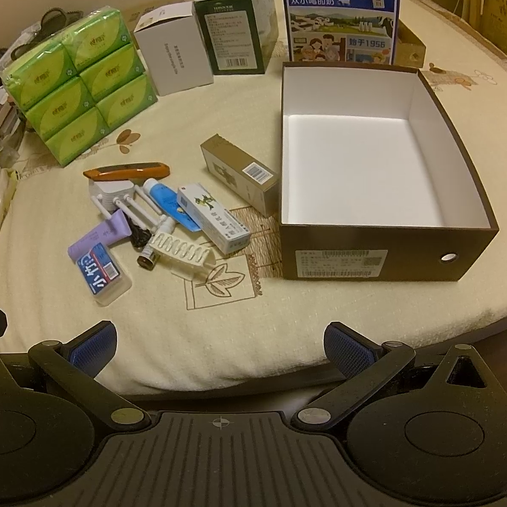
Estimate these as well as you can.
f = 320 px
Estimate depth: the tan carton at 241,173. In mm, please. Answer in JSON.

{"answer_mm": 428}

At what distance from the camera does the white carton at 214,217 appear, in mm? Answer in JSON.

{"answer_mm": 426}

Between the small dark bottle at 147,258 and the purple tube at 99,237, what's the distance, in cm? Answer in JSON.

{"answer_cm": 9.5}

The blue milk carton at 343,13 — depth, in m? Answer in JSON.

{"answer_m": 0.447}

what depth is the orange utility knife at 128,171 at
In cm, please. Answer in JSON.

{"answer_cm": 50.9}

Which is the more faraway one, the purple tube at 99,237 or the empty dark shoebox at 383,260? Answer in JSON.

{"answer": "purple tube"}

